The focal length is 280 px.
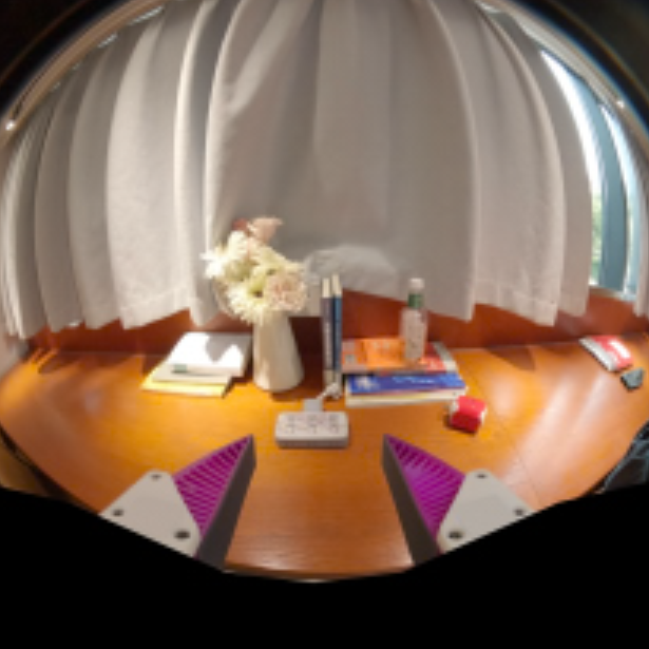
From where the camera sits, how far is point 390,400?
59.6 centimetres

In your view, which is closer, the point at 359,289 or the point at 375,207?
the point at 375,207

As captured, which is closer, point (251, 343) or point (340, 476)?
point (340, 476)

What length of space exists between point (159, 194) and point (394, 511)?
87.3 cm

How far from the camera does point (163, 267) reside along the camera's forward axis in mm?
654

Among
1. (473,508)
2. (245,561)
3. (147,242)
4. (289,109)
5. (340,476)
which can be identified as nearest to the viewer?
(473,508)

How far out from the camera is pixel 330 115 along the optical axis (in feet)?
1.700

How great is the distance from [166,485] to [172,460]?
49.1cm

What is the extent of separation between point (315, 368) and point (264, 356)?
0.549 ft

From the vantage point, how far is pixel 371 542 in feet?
1.014

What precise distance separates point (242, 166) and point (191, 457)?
618 mm

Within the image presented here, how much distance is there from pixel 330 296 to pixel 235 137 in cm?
39.4

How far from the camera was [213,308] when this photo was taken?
0.640 meters

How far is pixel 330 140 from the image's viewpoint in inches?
21.80

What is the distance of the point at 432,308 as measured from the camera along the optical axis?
2.165ft

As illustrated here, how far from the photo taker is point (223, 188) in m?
0.494

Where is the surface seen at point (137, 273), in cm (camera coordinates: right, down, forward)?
(-49.0, -13.8, 60.1)

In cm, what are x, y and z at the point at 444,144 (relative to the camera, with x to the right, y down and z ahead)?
(27.7, -41.1, 48.2)

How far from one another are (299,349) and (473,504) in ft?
2.454

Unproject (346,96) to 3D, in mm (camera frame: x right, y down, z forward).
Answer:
(60, -554, 494)

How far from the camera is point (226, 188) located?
500 mm

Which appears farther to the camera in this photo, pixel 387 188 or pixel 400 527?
pixel 387 188

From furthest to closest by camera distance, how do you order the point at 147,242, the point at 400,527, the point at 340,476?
the point at 147,242 → the point at 340,476 → the point at 400,527
